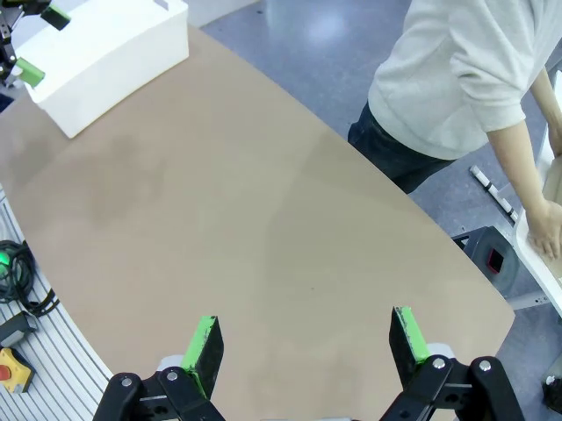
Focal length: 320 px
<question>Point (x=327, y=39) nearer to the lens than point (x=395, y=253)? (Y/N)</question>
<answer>N</answer>
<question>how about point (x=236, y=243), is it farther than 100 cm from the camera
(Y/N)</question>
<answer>N</answer>
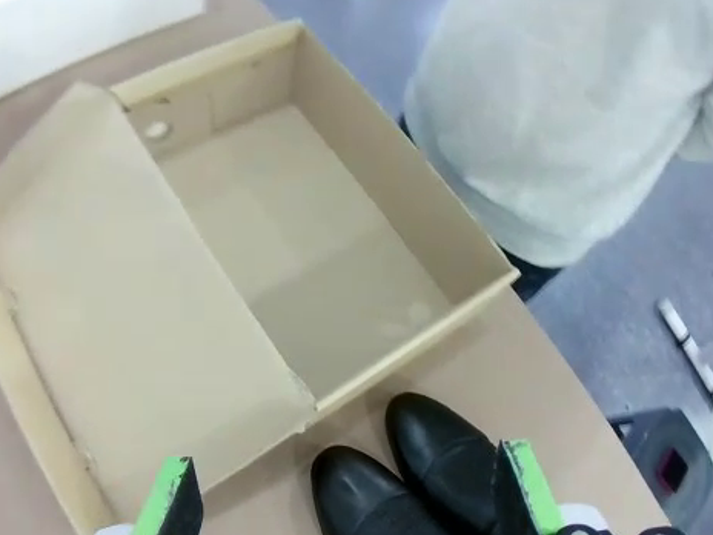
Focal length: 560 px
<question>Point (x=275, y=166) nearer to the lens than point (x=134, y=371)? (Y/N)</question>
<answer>N</answer>
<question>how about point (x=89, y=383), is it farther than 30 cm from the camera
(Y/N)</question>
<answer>Y</answer>
